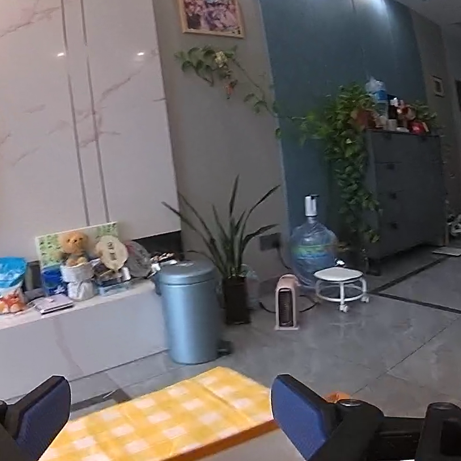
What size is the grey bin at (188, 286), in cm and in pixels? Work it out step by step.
Actual size ≈ 43.0 cm
Edge pixels: (185, 261), (193, 363)
Apparent size = √((193 - 185)² + (363 - 261)²) = 102 px
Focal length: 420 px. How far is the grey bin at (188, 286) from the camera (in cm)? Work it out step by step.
Distance = focal length · actual size / apparent size = 420 · 43.0 / 102 = 177.1 cm
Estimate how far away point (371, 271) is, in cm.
257.2
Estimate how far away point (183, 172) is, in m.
2.119
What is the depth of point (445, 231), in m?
2.979
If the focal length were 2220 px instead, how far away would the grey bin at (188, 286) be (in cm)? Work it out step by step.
Distance = focal length · actual size / apparent size = 2220 · 43.0 / 102 = 935.9 cm
